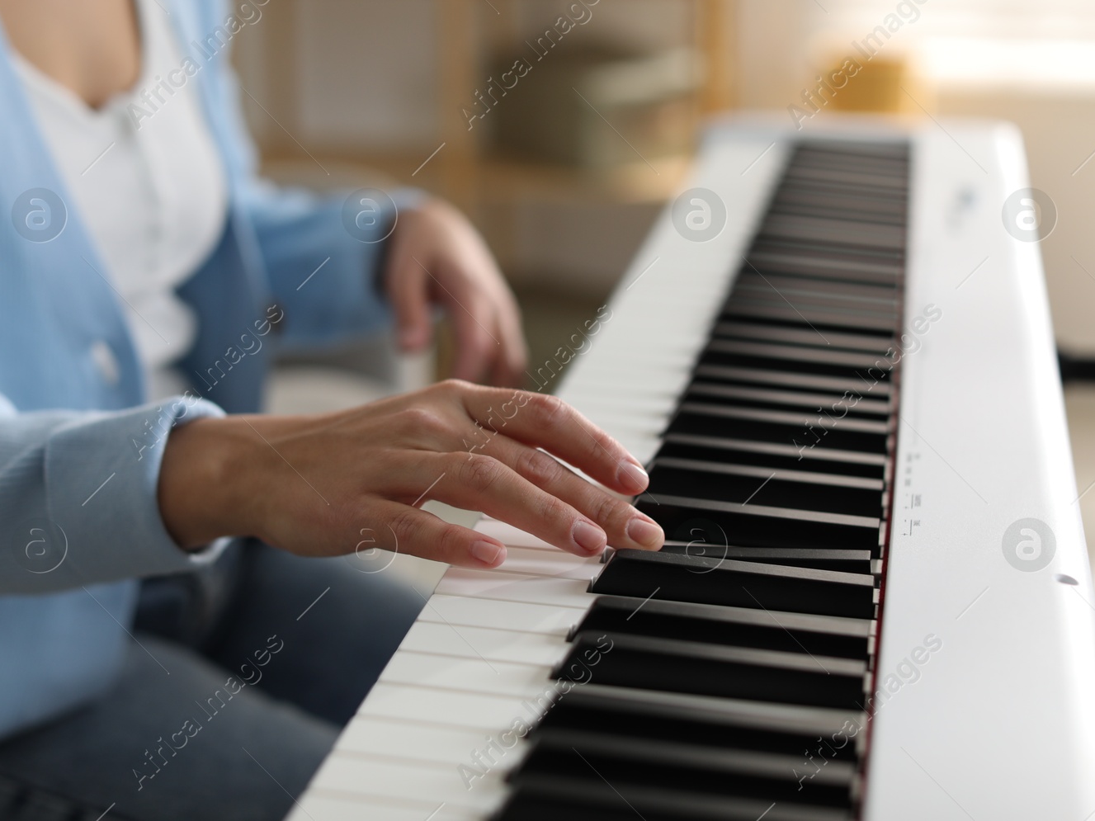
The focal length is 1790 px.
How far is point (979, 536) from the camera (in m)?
0.558
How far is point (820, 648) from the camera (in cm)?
51.5
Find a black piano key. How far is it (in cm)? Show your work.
Location: (686, 768)
Opposite edges: (528, 752), (853, 785)
Size in the image = sqrt((853 - 528)**2 + (785 - 752)**2) = 327 px
Physical size ~ 8.6 cm
Distance = focal length * physical size / size in the image = 1790 * 8.6 / 327 = 47.1 cm
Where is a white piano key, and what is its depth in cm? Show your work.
Location: (455, 708)
Opposite edges: (362, 702), (545, 710)
Size in the image = sqrt((545 - 362)**2 + (710 - 702)**2) = 183 px
Physical size ~ 5.0 cm
Distance = focal length * physical size / size in the image = 1790 * 5.0 / 183 = 48.9 cm
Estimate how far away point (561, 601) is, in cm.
53.7
